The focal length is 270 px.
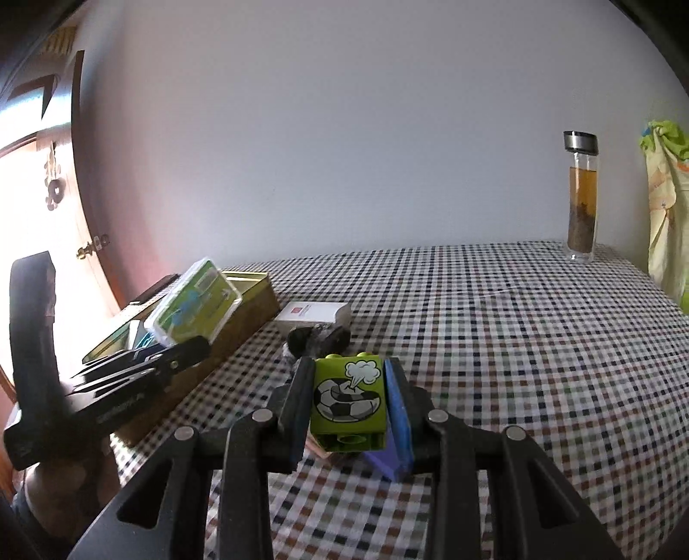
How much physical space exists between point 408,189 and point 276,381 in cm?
37.3

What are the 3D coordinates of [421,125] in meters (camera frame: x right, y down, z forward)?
(0.124, -0.286, 0.365)

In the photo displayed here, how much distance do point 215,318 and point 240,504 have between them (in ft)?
0.555

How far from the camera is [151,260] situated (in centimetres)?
70.9

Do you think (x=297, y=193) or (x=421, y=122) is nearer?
(x=421, y=122)

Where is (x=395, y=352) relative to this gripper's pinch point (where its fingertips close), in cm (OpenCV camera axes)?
(4.3, 1.6, 11.0)

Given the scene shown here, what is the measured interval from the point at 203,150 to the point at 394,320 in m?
0.566

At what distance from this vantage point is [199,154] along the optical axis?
0.484m

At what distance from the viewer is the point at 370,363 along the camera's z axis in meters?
0.114

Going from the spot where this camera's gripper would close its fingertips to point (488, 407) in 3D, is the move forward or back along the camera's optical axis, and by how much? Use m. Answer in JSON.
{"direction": "forward", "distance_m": 0.032}

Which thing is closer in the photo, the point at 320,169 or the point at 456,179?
the point at 456,179

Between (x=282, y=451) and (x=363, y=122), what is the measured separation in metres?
0.473

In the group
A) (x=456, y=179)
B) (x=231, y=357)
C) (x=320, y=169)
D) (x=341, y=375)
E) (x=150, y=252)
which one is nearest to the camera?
(x=341, y=375)

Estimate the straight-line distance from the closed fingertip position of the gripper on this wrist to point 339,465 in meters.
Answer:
0.077

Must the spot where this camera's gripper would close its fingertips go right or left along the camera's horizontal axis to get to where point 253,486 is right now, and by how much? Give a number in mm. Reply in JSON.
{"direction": "left", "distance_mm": 23}

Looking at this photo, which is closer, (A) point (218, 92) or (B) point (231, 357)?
(B) point (231, 357)

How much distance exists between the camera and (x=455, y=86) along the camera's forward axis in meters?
0.311

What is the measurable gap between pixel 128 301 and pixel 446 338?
1.111 metres

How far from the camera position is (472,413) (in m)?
0.161

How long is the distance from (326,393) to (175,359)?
4.32 inches

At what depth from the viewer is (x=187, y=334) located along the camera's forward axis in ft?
0.540

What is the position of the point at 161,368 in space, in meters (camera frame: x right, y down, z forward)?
(-0.111, 0.043, 0.124)

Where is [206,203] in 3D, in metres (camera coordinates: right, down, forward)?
(-0.342, -0.225, 0.547)

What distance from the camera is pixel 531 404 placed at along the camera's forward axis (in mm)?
149

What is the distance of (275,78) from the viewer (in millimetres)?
367

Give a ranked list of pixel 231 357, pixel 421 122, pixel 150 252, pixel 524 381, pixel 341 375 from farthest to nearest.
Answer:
pixel 150 252 → pixel 421 122 → pixel 231 357 → pixel 524 381 → pixel 341 375

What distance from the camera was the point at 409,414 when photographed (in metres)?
0.076
